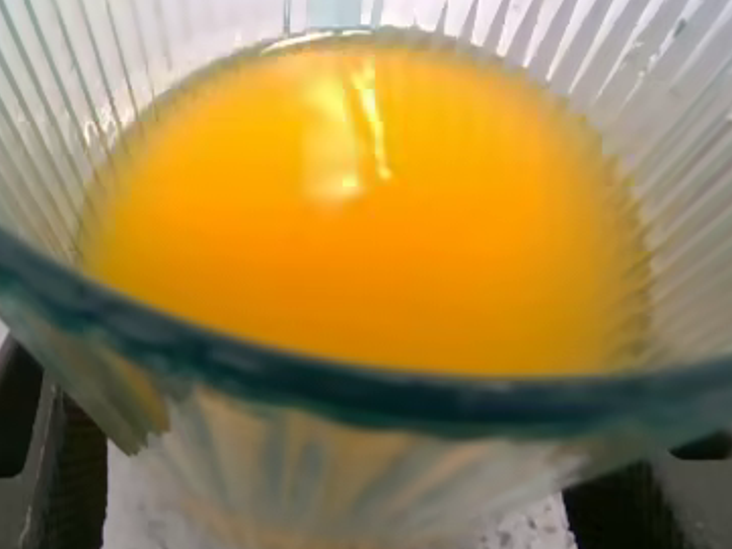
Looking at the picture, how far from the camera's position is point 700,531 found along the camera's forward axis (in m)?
0.073

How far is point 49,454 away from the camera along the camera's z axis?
0.238 ft

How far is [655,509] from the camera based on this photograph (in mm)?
78

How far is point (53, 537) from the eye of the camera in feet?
0.226

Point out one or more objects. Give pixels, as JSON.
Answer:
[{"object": "liquid", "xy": [370, 201]}, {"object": "cup", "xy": [35, 92]}]

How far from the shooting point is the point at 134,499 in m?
0.204

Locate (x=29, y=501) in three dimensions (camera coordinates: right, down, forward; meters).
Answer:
(-0.037, 0.025, 0.066)

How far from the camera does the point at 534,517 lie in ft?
0.645

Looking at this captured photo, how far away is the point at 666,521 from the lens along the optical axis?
76 mm

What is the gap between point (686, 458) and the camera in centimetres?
8.1
